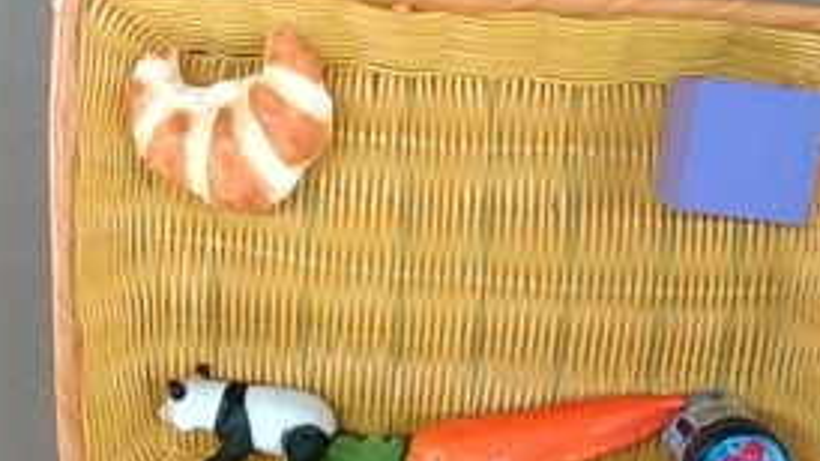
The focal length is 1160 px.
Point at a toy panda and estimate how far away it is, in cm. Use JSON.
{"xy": [255, 417], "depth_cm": 59.3}
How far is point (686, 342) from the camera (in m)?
0.603
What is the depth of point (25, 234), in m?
0.615
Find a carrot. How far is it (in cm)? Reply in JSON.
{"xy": [468, 456], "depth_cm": 58.8}
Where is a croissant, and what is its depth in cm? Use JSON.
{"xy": [234, 142], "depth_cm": 55.6}
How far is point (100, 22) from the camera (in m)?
0.555
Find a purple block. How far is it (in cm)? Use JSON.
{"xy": [740, 148], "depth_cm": 52.9}
